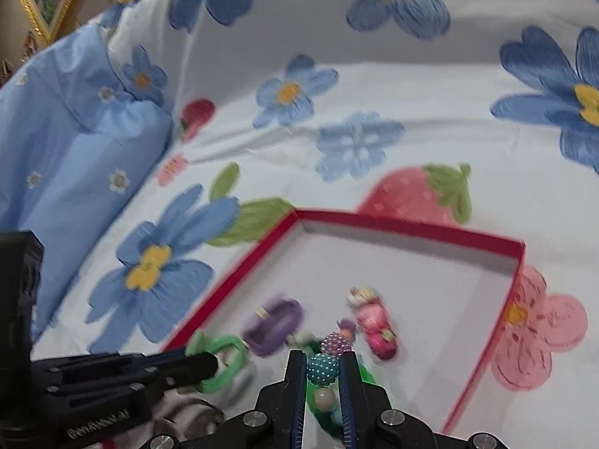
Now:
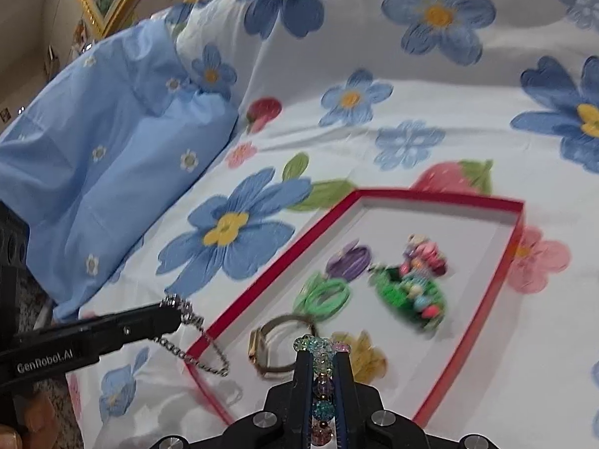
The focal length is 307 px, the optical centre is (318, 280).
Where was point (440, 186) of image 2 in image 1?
[398, 204]
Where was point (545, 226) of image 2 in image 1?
[550, 268]
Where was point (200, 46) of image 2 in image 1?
[129, 49]
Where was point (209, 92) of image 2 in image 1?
[142, 99]
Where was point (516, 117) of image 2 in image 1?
[497, 102]
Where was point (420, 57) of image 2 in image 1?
[371, 34]
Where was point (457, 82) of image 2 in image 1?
[419, 61]
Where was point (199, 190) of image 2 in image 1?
[130, 214]
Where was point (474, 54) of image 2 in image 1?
[439, 25]
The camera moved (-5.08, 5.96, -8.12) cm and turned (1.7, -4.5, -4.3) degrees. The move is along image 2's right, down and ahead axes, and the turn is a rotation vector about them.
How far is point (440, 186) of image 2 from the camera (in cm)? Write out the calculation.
In image 1: (398, 204)
Lens distortion: too large to triangulate
Depth ≈ 33.4 cm
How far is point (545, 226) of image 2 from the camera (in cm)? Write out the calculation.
In image 1: (550, 268)
Lens distortion: too large to triangulate
Depth ≈ 22.5 cm
